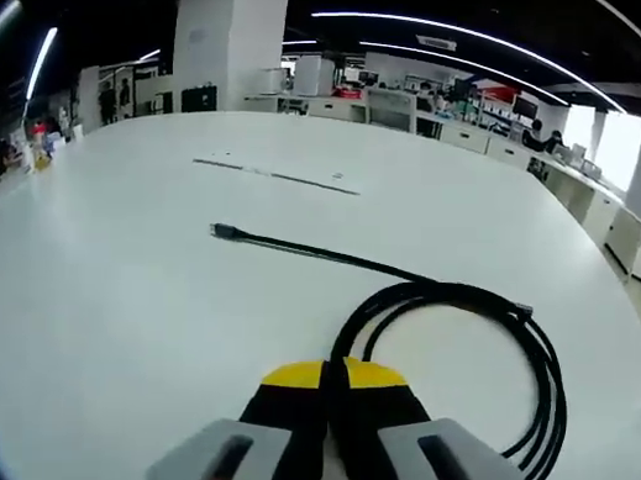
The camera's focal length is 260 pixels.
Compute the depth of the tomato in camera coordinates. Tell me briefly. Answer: I don't see a tomato.
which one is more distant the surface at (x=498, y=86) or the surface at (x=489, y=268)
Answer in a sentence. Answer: Of the surface at (x=498, y=86) and the surface at (x=489, y=268), the more distant from the viewpoint is the surface at (x=498, y=86).
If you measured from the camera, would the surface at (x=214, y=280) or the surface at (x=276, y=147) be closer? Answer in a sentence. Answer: Out of the surface at (x=214, y=280) and the surface at (x=276, y=147), closest to the camera is the surface at (x=214, y=280).
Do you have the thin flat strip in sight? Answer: yes
